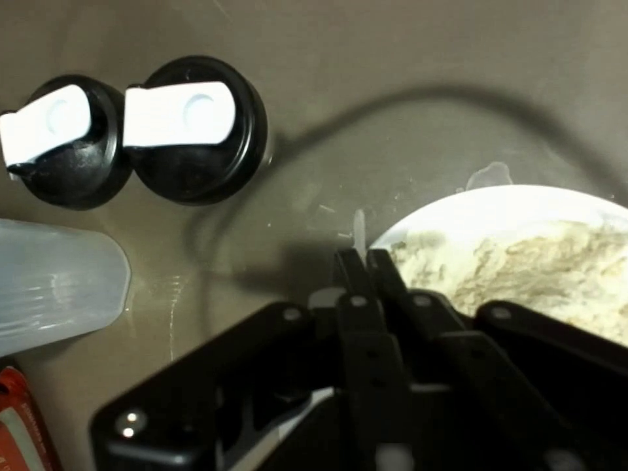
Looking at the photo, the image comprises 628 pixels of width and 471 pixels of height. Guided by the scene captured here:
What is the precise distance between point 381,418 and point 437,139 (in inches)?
9.09

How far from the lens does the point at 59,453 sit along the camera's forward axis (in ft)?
1.103

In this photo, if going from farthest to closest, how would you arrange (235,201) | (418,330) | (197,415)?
(235,201), (418,330), (197,415)

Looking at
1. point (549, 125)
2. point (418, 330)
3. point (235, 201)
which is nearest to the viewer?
point (418, 330)

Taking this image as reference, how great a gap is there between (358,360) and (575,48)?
24.9cm

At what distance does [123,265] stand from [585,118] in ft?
0.974

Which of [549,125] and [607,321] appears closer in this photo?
[607,321]

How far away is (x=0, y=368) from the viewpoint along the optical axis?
355 millimetres

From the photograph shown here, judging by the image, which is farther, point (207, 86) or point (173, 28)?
point (173, 28)

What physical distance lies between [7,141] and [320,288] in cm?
22.7

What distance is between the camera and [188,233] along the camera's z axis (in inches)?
12.67

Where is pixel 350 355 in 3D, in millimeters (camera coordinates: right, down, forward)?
(7, 24, 98)

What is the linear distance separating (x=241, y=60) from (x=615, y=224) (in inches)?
9.20

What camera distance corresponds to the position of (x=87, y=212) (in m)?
0.343

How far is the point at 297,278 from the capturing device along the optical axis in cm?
30.1

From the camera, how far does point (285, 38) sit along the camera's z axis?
1.018ft

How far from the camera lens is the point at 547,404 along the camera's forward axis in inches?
3.29

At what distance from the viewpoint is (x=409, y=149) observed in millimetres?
288

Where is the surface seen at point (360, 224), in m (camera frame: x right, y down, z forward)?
(0.027, -0.007, 0.292)

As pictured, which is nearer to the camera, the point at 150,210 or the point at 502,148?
the point at 502,148

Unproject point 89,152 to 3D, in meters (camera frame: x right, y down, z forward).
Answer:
(-0.150, -0.055, 0.310)

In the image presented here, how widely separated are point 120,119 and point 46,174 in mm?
63

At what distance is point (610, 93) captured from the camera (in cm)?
26.3
